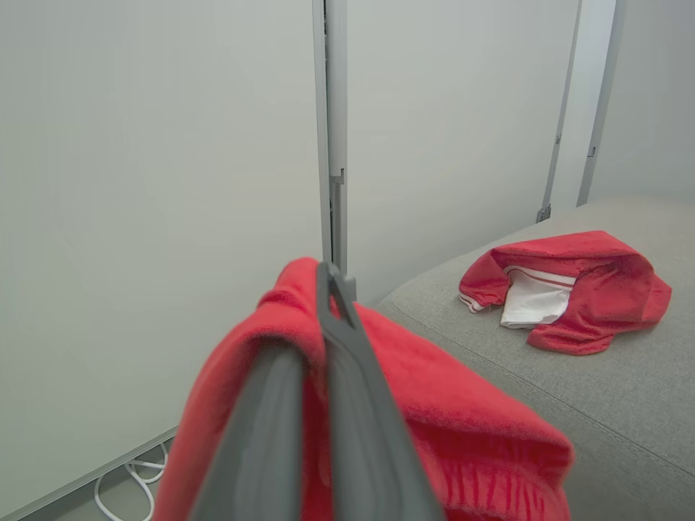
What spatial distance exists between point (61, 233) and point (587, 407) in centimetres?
66.0

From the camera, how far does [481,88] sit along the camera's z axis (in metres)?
0.950

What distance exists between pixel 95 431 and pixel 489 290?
0.661m

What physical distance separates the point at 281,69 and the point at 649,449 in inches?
26.86

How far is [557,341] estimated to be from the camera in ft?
1.371

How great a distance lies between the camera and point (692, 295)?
0.494 m

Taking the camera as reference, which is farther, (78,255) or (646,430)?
(78,255)

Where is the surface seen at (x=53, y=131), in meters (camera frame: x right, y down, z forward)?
(-0.371, -0.164, 0.411)

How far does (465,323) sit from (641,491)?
234mm

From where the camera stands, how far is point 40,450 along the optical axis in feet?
1.663

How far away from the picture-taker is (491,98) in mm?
994

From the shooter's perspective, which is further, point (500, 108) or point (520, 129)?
point (520, 129)

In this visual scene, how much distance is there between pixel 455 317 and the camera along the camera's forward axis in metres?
0.507

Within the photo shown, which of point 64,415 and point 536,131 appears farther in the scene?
point 536,131

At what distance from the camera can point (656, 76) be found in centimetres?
105.4

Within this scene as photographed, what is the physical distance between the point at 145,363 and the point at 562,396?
603 mm

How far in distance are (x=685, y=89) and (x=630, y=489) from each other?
1.207 meters

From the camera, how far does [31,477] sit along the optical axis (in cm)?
50.8

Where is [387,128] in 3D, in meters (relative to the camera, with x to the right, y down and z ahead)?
(0.091, -0.295, 0.788)

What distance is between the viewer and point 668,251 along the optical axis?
626 mm

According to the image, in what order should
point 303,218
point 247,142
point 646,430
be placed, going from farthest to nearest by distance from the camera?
point 303,218, point 247,142, point 646,430

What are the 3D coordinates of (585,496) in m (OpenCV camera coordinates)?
(0.230, 0.229, 0.351)

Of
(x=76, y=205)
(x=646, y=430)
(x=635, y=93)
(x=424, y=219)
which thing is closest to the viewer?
(x=646, y=430)
